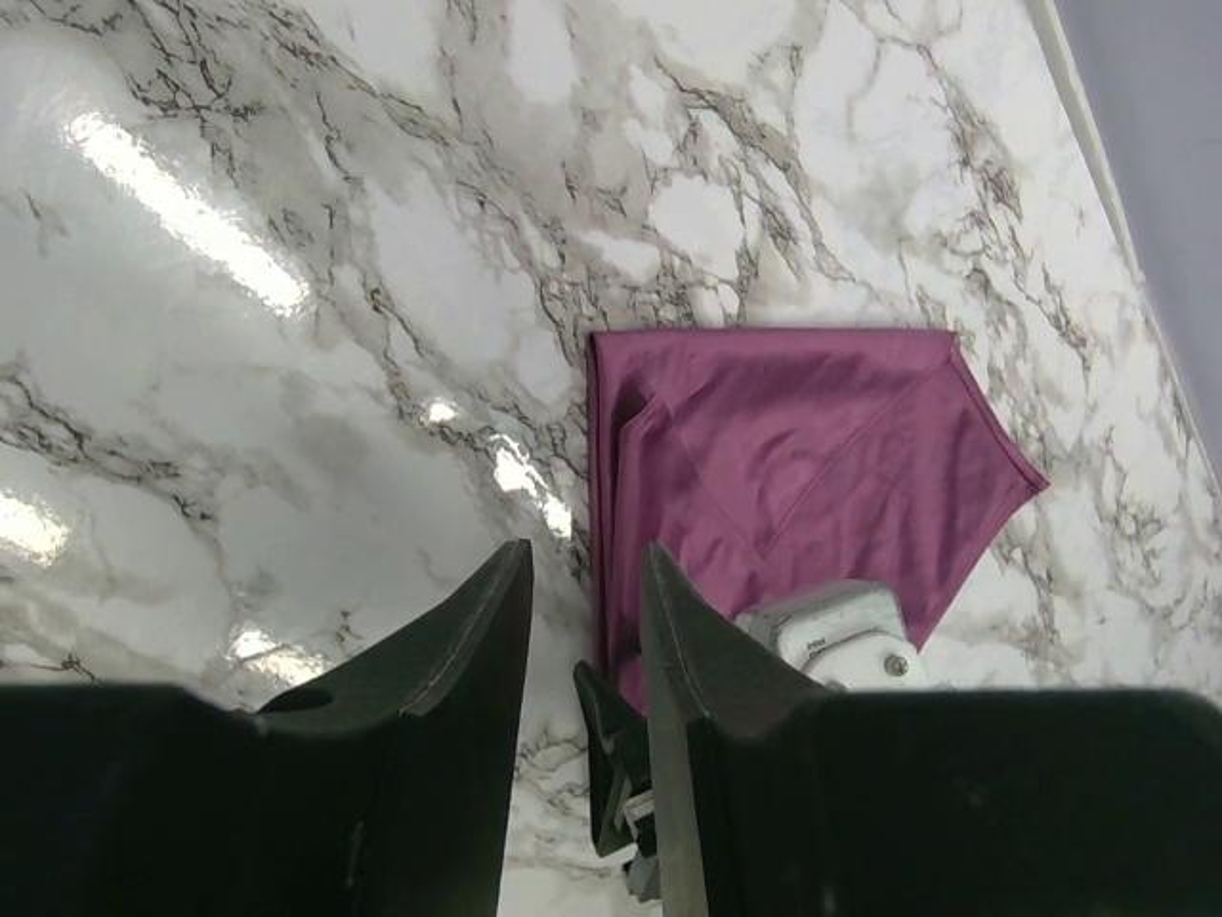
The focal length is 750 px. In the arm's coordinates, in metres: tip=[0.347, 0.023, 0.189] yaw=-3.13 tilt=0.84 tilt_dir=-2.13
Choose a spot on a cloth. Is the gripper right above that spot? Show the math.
Cloth: pixel (791, 459)
Where the gripper would land: (373, 440)
Error right in the picture: about 0.218 m
Error up in the picture: about -0.029 m
Picture right, in the arm's axes = (cos(yaw), sin(yaw)) = (cos(-3.13), sin(-3.13)) = (-1.000, -0.012)
Picture up, in the arm's axes = (-sin(yaw), cos(yaw)) = (0.012, -1.000)
Move = error right * picture right + error up * picture up = 0.218 * (-1.000, -0.012) + (-0.029) * (0.012, -1.000) = (-0.218, 0.026) m
New position = tip + move = (0.347, 0.023) + (-0.218, 0.026) = (0.129, 0.049) m
Length of the move = sqrt((-0.218)^2 + 0.026^2) = 0.220 m
Lined up (within 0.02 m)? 0.220 >= 0.02, so no
